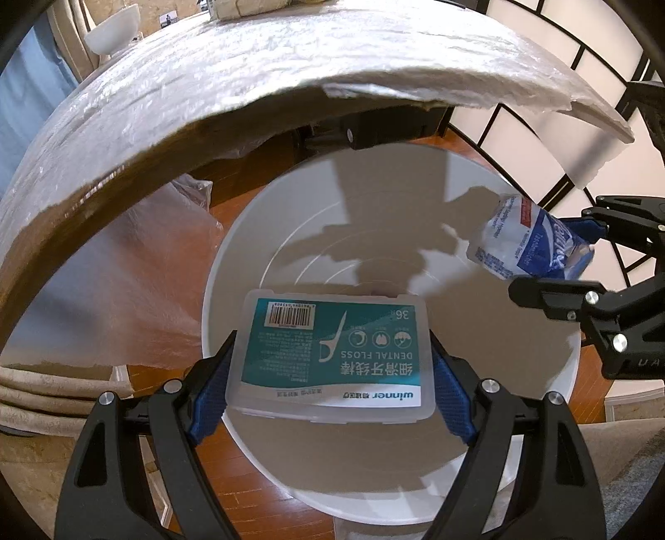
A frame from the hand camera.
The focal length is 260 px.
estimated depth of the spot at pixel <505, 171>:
104.9 centimeters
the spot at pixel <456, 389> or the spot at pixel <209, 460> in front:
the spot at pixel <456, 389>
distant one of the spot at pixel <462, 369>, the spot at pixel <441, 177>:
the spot at pixel <441, 177>
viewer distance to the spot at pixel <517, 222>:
8.0 centimeters
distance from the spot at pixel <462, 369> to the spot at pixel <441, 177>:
13.2 centimeters
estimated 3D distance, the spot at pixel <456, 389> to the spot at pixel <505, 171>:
143.9 centimeters
